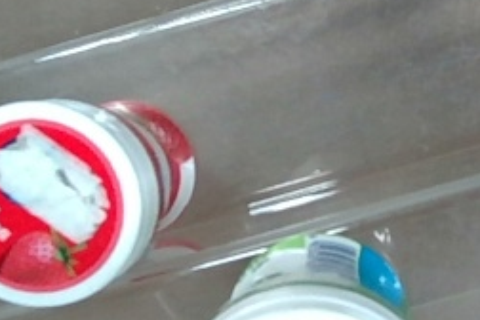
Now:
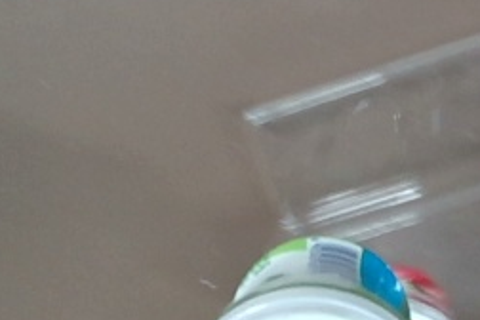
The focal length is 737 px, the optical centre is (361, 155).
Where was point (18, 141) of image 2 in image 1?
out of view
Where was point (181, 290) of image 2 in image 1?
out of view
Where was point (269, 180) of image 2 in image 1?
out of view
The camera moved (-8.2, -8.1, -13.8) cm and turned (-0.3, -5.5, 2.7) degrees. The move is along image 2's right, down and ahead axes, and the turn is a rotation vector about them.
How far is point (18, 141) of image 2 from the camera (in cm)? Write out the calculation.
Match in image 1: out of view, so can't triangulate
Depth by eye ≈ 50.1 cm
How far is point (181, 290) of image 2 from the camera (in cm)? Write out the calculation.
Match in image 1: out of view, so can't triangulate
Depth by eye ≈ 50.6 cm
